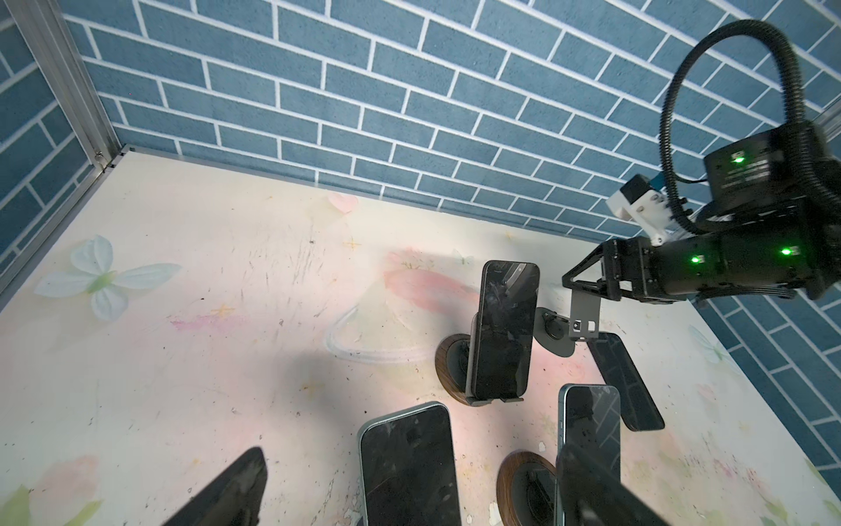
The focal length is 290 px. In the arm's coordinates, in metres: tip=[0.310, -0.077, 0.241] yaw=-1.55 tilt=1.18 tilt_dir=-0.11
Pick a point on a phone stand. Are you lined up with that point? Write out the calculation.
Phone stand: pixel (527, 472)
Where the gripper would land, going straight down: (325, 520)
Error right in the image: about 0.218 m
Error up in the image: about 0.043 m
Image right, in the arm's axes = (cos(yaw), sin(yaw)) = (cos(-1.55), sin(-1.55)) = (0.021, -1.000)
Image up, in the arm's axes = (-sin(yaw), cos(yaw)) = (1.000, 0.021)
Move = error right * image right + error up * image up = 0.218 * (0.021, -1.000) + 0.043 * (1.000, 0.021) = (0.048, -0.217) m
Target = tip + move = (0.310, -0.077) + (0.048, -0.217) = (0.358, -0.294) m
Length of the move = sqrt(0.048^2 + (-0.217)^2) = 0.222 m
Lined up (within 0.02 m)? 0.222 >= 0.02, so no
